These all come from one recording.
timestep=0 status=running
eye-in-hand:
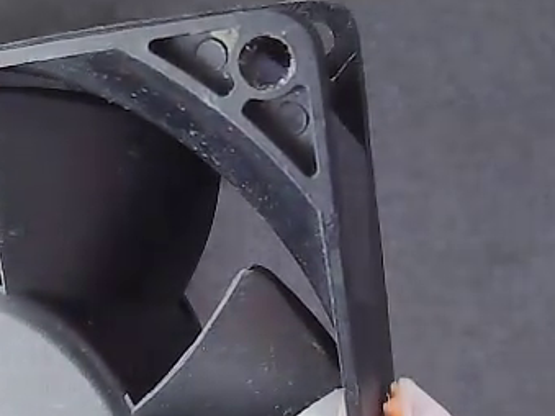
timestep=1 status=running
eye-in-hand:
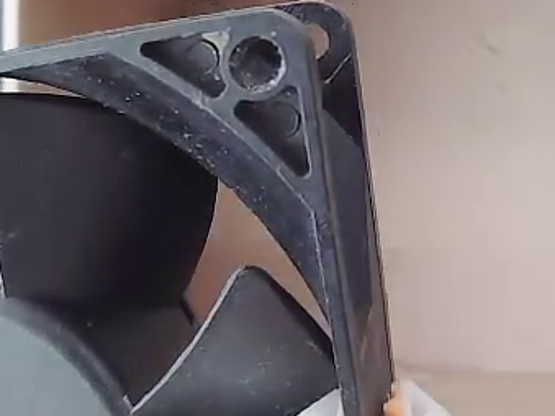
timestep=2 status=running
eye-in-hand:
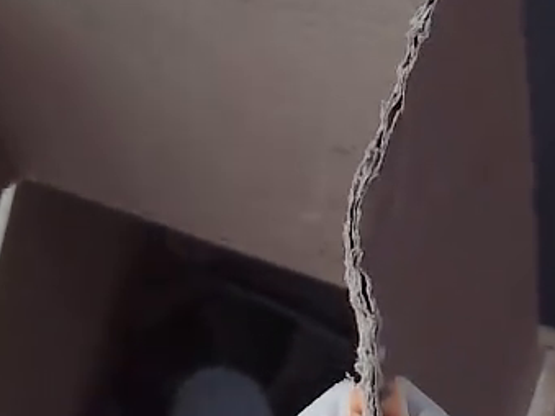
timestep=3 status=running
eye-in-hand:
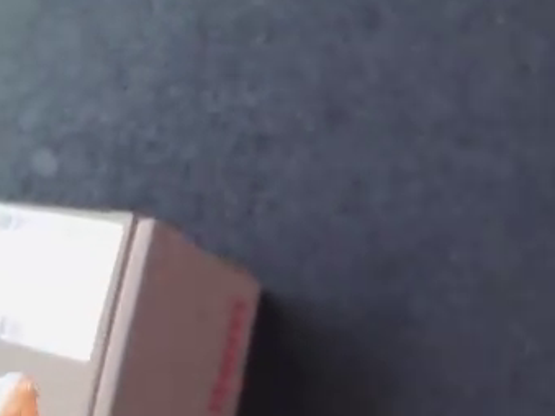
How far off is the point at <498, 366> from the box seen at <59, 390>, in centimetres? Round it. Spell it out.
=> fifteen centimetres
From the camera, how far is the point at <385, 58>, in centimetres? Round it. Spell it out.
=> thirty-seven centimetres
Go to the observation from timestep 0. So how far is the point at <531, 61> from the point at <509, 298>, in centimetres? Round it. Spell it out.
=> eight centimetres
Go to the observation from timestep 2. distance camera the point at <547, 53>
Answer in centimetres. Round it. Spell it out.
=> twenty-nine centimetres
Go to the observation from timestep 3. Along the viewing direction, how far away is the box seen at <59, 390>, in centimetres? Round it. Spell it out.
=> twenty-seven centimetres
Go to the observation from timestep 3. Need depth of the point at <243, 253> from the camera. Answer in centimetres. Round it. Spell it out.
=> thirty-seven centimetres
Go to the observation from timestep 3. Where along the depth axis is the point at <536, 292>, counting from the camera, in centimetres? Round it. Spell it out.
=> thirty-one centimetres
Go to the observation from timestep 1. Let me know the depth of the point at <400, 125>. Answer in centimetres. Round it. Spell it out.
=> twenty-eight centimetres
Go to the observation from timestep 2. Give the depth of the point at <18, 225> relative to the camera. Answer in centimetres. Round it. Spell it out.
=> twenty-eight centimetres
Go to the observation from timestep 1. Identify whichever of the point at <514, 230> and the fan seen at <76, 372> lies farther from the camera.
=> the point at <514, 230>
